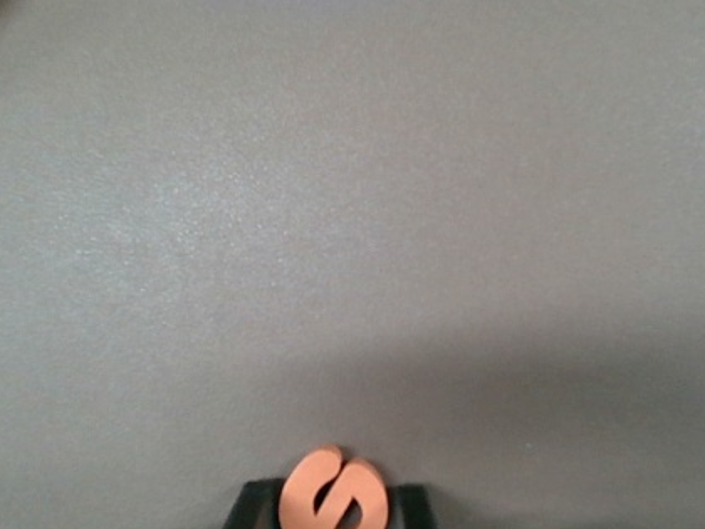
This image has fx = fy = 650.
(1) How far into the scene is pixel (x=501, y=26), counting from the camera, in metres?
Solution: It's roughly 0.164 metres from the lens.
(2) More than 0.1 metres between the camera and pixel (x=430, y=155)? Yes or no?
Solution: Yes.
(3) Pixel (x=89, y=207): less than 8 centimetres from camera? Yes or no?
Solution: No.
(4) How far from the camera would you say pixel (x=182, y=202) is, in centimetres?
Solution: Around 16.7 centimetres.
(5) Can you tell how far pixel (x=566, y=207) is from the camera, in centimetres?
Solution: Pixel (x=566, y=207) sits about 15.9 centimetres away.
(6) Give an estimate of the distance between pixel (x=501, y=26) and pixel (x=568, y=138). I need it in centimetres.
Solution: About 3.3 centimetres.
